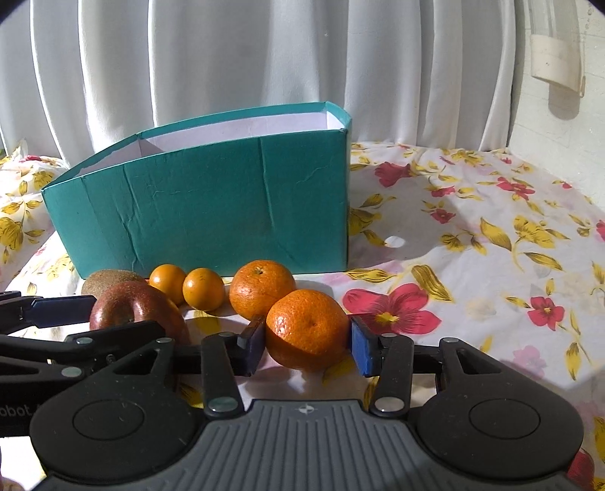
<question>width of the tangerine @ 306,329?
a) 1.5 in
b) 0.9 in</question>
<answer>a</answer>
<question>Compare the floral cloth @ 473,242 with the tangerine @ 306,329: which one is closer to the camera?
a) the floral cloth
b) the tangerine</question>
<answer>b</answer>
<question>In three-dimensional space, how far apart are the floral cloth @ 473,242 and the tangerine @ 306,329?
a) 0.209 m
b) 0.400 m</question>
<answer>a</answer>
